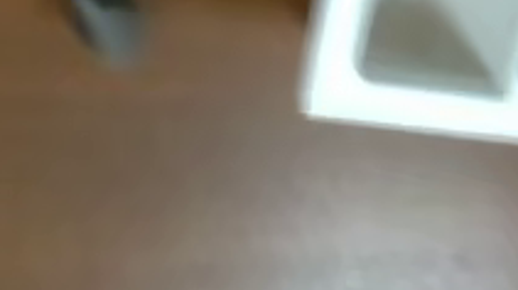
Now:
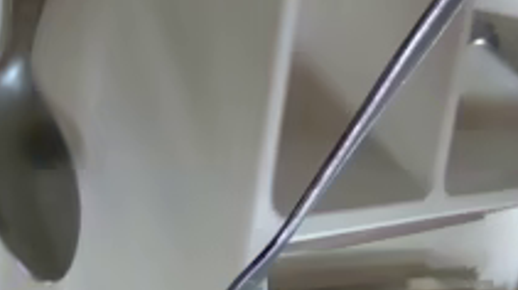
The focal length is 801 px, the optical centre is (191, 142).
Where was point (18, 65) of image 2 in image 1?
out of view
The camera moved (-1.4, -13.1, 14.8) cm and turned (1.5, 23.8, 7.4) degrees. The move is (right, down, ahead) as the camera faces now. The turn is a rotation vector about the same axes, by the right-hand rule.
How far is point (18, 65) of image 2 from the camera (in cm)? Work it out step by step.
Match in image 1: out of view, so can't triangulate
Estimated depth ≈ 17.4 cm
